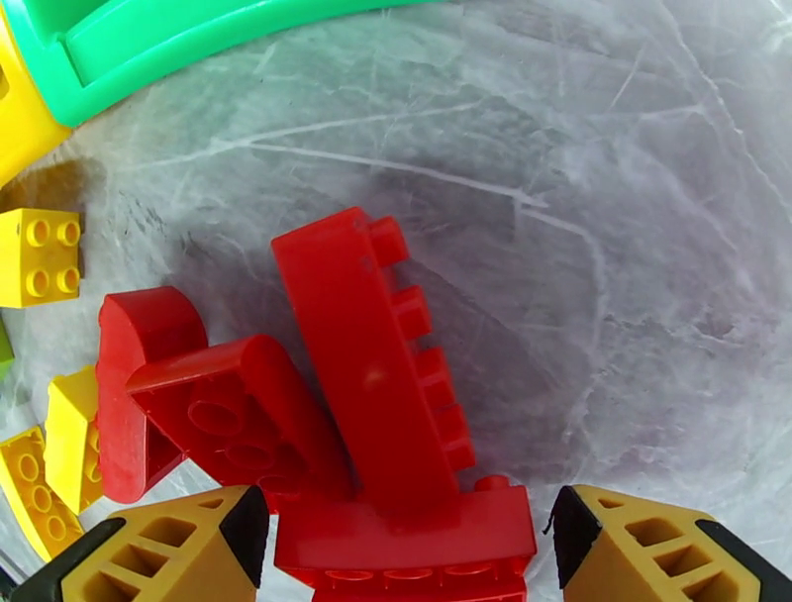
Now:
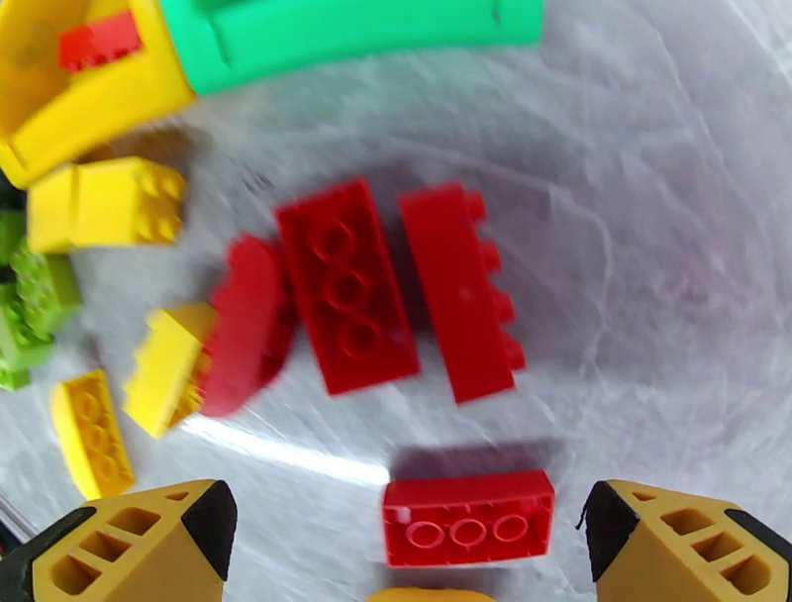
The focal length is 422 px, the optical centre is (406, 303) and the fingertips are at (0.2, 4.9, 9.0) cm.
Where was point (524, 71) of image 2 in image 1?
[471, 39]
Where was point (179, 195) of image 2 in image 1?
[73, 242]
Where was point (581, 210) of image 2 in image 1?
[561, 223]
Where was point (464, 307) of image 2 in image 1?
[375, 396]
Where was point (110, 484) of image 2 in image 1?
[61, 543]
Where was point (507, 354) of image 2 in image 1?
[444, 450]
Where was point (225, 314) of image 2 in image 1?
[99, 390]
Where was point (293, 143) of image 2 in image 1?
[182, 167]
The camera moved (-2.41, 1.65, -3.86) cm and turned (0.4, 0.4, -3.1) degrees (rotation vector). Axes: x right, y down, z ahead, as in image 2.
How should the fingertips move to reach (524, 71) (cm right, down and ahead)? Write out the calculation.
Match in image 1: (471, 39)
Lens distortion: too large to triangulate
Depth by eye ≈ 14.1 cm
Right of the camera ≈ 4.6 cm
Down from the camera ≈ -9.1 cm
Offset = (right, down, depth) - fingertips = (4.6, -9.1, 14.1) - (0.2, 4.9, 9.0) = (4.4, -14.0, 5.1) cm
Between the fingers? no
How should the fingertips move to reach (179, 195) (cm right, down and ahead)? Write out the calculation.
Match in image 1: (73, 242)
Lens distortion: too large to triangulate
Depth by eye ≈ 14.5 cm
Right of the camera ≈ -9.1 cm
Down from the camera ≈ -4.3 cm
Offset = (right, down, depth) - fingertips = (-9.1, -4.3, 14.5) - (0.2, 4.9, 9.0) = (-9.3, -9.2, 5.5) cm
Between the fingers? no
